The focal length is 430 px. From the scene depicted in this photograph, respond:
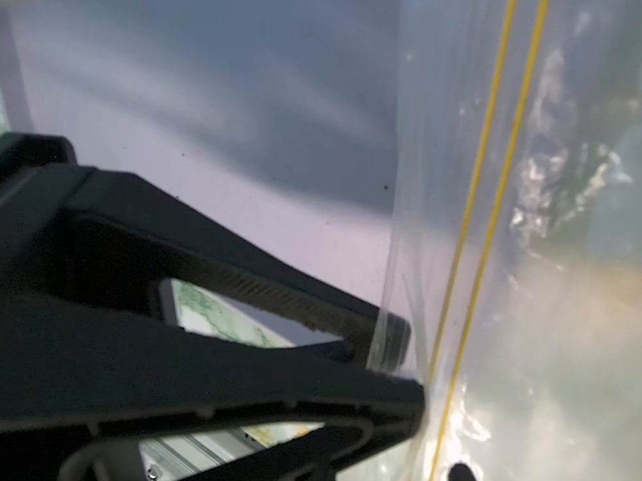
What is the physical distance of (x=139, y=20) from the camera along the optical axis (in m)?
0.190

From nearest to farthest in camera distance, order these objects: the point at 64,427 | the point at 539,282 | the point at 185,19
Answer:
the point at 64,427 < the point at 539,282 < the point at 185,19

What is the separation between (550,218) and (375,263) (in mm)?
64

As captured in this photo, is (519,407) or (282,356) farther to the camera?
(519,407)

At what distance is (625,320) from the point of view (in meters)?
0.115

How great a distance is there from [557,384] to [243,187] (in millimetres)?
139

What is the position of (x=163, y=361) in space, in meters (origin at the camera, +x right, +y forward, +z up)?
(-0.026, 0.077, -0.019)

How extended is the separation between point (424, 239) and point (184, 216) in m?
0.078

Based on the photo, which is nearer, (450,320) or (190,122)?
(450,320)

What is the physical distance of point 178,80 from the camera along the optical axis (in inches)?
7.43

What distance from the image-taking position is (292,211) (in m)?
0.176

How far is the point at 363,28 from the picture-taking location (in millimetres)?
135

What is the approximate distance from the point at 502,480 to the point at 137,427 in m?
0.143

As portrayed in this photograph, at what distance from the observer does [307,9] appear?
0.472 feet

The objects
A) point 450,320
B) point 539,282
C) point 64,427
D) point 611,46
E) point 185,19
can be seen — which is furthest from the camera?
point 185,19

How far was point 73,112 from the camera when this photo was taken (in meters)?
0.240

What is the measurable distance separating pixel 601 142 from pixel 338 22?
8.6cm

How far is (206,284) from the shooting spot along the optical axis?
0.107m

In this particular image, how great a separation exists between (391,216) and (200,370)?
0.090m

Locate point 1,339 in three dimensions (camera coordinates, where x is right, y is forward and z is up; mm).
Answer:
(-45, 69, -13)

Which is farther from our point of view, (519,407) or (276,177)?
(276,177)

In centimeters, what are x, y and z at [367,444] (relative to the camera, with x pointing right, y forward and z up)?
(1.2, 10.1, -4.5)

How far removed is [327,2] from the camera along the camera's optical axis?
0.139m
